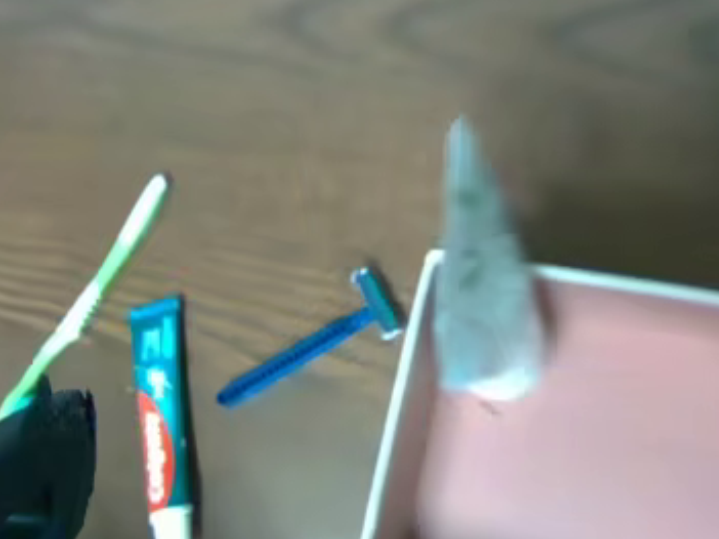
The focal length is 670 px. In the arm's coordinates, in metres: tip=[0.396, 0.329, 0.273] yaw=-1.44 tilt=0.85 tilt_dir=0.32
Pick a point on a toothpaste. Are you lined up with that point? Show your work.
Toothpaste: at (154, 320)
Going straight down, the gripper lands at: (535, 479)
Gap right in the picture: about -0.227 m
Gap up in the picture: about 0.090 m
Picture right, in the arm's axes = (cos(yaw), sin(yaw)) = (cos(-1.44), sin(-1.44)) = (0.130, -0.991)
Picture up, in the arm's axes = (-sin(yaw), cos(yaw)) = (0.991, 0.130)
Move = gap right * picture right + gap up * picture up = -0.227 * (0.130, -0.991) + 0.090 * (0.991, 0.130) = (0.060, 0.237) m
Target = tip + move = (0.396, 0.329) + (0.060, 0.237) = (0.456, 0.566) m
Length of the move = sqrt(0.060^2 + 0.237^2) = 0.244 m
Lined up (within 0.02 m)? 0.244 >= 0.02, so no
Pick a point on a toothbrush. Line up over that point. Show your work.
Toothbrush: at (146, 210)
Going straight down, the gripper lands at: (535, 479)
Gap right in the picture: about -0.247 m
Gap up in the picture: about 0.166 m
Picture right, in the arm's axes = (cos(yaw), sin(yaw)) = (cos(-1.44), sin(-1.44)) = (0.130, -0.991)
Picture up, in the arm's axes = (-sin(yaw), cos(yaw)) = (0.991, 0.130)
Move = gap right * picture right + gap up * picture up = -0.247 * (0.130, -0.991) + 0.166 * (0.991, 0.130) = (0.132, 0.266) m
Target = tip + move = (0.396, 0.329) + (0.132, 0.266) = (0.528, 0.595) m
Length of the move = sqrt(0.132^2 + 0.266^2) = 0.297 m
Lined up already (within 0.02 m)? 0.297 >= 0.02, so no
